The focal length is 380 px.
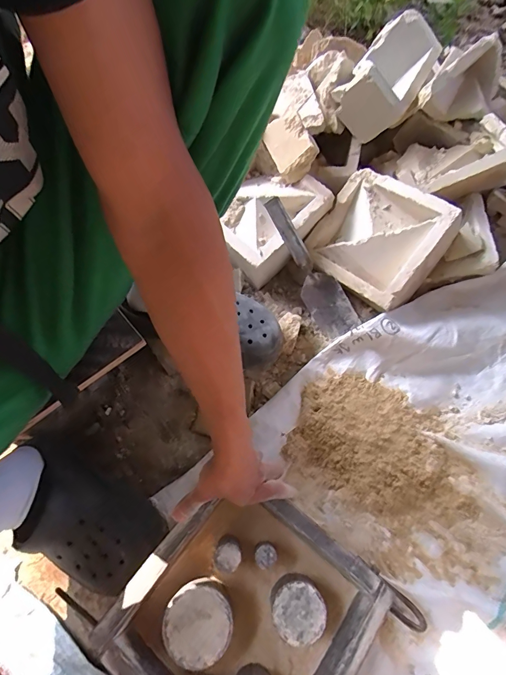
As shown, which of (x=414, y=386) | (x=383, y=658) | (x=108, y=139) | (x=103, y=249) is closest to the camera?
(x=108, y=139)

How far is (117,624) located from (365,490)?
358mm

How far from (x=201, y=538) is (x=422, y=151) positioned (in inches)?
28.94

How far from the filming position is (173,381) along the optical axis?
0.64 m

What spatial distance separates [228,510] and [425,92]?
742 mm

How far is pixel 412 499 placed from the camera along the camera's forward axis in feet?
1.85

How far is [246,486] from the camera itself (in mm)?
402

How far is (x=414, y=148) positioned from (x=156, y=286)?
65.0cm

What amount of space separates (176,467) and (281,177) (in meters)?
0.53

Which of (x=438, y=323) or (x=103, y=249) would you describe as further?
(x=438, y=323)

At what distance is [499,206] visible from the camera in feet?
2.56

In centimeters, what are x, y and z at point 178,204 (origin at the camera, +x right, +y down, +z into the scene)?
(-4.8, -8.6, 24.6)

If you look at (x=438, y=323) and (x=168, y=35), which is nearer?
(x=168, y=35)

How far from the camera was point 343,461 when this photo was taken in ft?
1.92

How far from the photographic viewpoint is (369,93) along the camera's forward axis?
64.2cm

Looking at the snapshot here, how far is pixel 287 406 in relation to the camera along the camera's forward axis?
0.60 m

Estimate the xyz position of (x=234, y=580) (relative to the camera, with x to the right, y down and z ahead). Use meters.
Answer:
(-0.023, 0.301, 0.473)

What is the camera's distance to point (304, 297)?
2.190 feet

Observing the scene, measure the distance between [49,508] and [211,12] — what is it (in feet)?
1.73

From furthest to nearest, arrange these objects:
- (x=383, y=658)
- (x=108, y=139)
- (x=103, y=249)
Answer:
(x=383, y=658), (x=103, y=249), (x=108, y=139)

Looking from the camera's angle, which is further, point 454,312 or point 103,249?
point 454,312

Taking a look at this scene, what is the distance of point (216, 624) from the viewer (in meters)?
0.41

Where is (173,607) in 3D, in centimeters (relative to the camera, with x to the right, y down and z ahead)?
(-8.6, 29.2, 41.3)
